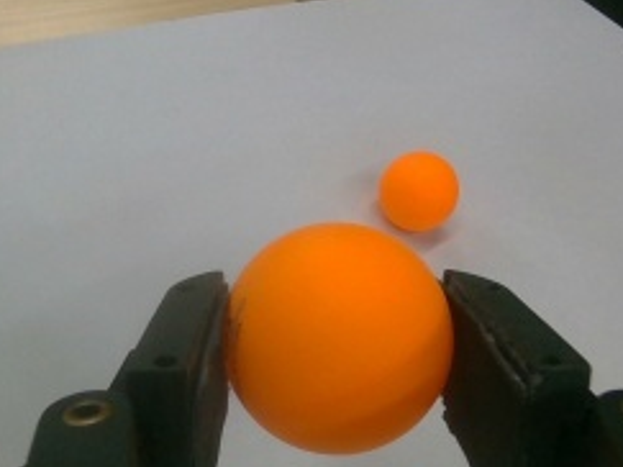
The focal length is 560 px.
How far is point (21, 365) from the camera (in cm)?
20.3
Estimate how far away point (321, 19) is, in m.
0.396
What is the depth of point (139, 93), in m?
0.306
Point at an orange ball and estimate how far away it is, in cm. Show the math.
Location: (421, 183)
Edge pixels: (380, 191), (460, 191)
Apparent size = 460 - 380 = 80 px
Real size: about 3.8 cm
Depth = focal length * real size / apparent size = 560 * 3.8 / 80 = 26.6 cm
